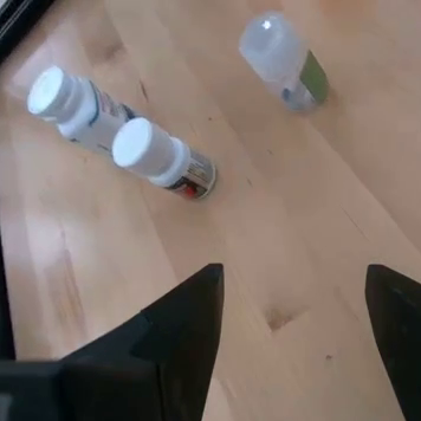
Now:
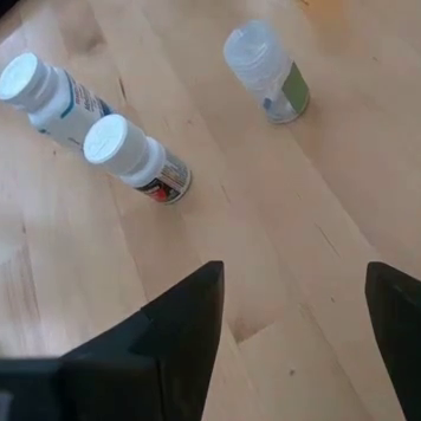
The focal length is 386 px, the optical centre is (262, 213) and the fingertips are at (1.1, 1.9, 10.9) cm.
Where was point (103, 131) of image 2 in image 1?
[129, 136]
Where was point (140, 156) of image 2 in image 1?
[166, 157]
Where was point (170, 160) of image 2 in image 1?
[195, 157]
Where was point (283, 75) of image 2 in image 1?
[299, 64]
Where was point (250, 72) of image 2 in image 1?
[266, 64]
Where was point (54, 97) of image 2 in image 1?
[81, 107]
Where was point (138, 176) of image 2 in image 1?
[166, 176]
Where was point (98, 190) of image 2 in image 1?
[129, 192]
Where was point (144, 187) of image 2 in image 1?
[172, 186]
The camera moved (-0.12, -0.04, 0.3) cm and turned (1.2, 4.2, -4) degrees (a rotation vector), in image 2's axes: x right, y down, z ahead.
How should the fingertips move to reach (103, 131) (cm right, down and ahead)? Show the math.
Match in image 1: (129, 136)
Lens distortion: small
With the camera's turn undone = (129, 136) rotated by (-1.2, -4.2, 4) degrees = (103, 132)
Shift in y = 132 - 131 = 1 px, too small to triangulate
Depth: about 22.5 cm
Right of the camera = (x - centre x) * depth / focal length = (103 - 262) * 22.5 / 386 = -9.3 cm
Down from the camera = (y - centre y) * depth / focal length = (131 - 213) * 22.5 / 386 = -4.8 cm
From the fingertips = (right, down, depth) - fingertips = (-9.3, -4.8, 22.5) - (1.1, 1.9, 10.9) = (-10.4, -6.7, 11.6) cm
Would closing now pinch that exact spot? no
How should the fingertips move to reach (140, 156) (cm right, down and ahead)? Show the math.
Match in image 1: (166, 157)
Lens distortion: small
With the camera's turn undone = (166, 157) rotated by (-1.2, -4.2, 4) degrees = (140, 156)
Shift in x = 140 - 140 = 0 px, too small to triangulate
Depth: about 23.2 cm
Right of the camera = (x - centre x) * depth / focal length = (140 - 262) * 23.2 / 386 = -7.3 cm
Down from the camera = (y - centre y) * depth / focal length = (156 - 213) * 23.2 / 386 = -3.4 cm
From the fingertips = (right, down, depth) - fingertips = (-7.3, -3.4, 23.2) - (1.1, 1.9, 10.9) = (-8.4, -5.3, 12.3) cm
Would closing now pinch that exact spot? no
